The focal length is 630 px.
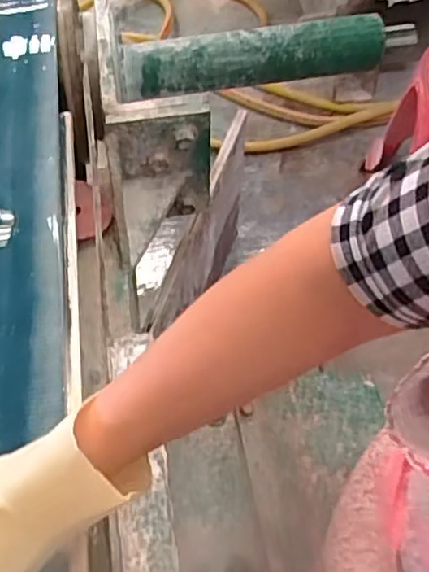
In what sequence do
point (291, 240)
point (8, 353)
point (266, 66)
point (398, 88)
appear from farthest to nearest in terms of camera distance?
point (398, 88), point (266, 66), point (8, 353), point (291, 240)

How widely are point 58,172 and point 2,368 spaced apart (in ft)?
0.793

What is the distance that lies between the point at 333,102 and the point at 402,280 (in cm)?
160.5

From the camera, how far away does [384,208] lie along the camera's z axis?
0.303 metres

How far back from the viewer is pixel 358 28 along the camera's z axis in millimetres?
965

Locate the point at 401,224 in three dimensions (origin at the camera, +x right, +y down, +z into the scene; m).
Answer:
(0.084, -0.029, 0.292)

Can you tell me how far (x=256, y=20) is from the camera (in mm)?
2160

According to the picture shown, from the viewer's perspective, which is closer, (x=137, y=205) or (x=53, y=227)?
(x=53, y=227)

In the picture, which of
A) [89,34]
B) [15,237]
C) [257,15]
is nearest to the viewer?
[15,237]

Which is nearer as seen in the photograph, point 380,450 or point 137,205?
point 380,450

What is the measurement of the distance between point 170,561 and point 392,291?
0.291m

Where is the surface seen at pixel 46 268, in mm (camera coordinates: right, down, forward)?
(-166, -18, 609)

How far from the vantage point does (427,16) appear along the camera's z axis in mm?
1588

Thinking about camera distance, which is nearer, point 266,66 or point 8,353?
point 8,353

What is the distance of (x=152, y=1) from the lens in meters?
2.092

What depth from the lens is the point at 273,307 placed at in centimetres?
33.7

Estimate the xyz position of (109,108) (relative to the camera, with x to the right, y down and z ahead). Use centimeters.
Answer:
(-13.3, -22.5, 76.8)

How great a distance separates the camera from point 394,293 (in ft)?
1.006

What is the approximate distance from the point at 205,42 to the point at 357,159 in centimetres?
87.0

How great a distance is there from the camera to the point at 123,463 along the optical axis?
1.128 ft

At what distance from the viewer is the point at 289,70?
0.981 metres

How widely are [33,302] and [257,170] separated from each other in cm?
116.6

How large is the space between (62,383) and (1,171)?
0.256m
